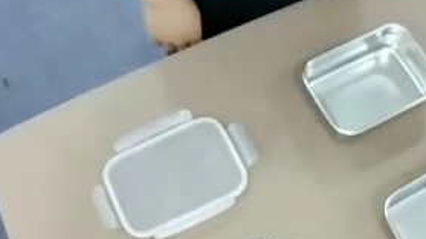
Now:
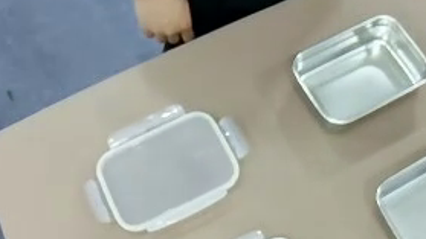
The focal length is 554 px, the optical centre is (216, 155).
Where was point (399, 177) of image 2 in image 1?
[407, 189]
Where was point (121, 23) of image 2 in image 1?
[120, 13]
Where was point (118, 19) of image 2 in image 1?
[117, 8]
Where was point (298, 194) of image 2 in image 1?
[306, 203]
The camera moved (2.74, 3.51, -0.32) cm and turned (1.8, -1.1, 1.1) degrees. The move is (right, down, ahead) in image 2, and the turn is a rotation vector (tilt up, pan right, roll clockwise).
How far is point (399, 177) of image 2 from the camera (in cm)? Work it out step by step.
In image 1: (407, 189)
Lens distortion: too large to triangulate
Estimated depth ~ 70.9 cm
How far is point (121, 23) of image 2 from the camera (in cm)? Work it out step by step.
In image 1: (120, 13)
Lens distortion: too large to triangulate
Estimated depth ~ 194.9 cm
